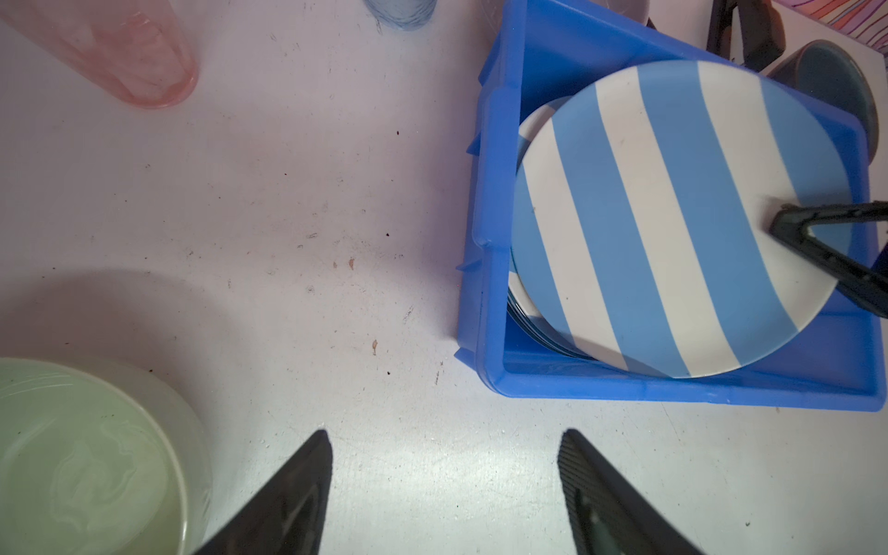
Considering only the image's vertical axis, the way the blue plastic bin at (562, 43) lies from the blue-white striped plate at (661, 170) is up.
The correct sideways move for the gripper to line up with the blue plastic bin at (562, 43) is to the right.
Direction to move the gripper sideways, toward the blue-white striped plate at (661, 170): right.
